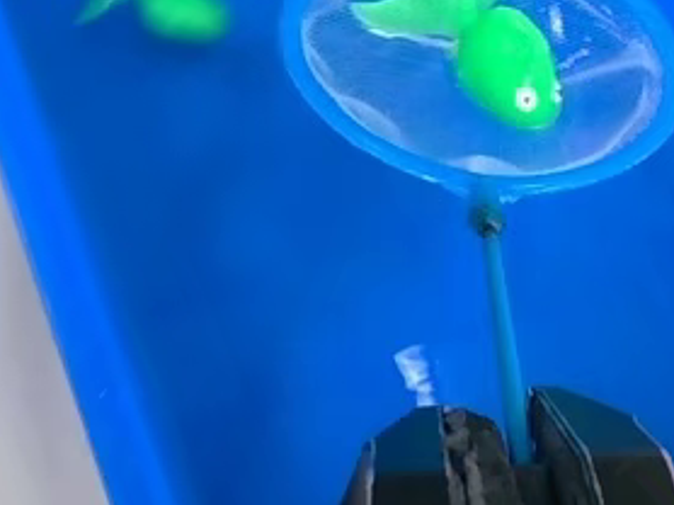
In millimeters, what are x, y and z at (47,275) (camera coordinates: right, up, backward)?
(-53, -5, -180)

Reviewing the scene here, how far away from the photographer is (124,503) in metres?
0.16

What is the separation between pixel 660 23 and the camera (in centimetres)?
19.0

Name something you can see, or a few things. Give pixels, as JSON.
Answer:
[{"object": "net", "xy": [478, 49]}]

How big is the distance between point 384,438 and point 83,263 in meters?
0.11

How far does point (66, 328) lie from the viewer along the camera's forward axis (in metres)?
0.18

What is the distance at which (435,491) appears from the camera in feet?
0.23

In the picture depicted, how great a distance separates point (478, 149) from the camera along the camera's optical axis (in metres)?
0.17

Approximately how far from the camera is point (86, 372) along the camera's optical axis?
0.567 feet

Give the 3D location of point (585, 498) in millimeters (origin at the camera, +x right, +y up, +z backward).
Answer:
(18, -18, -67)

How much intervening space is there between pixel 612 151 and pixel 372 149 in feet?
0.15

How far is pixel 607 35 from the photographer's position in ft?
0.62

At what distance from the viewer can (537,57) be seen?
18.3cm
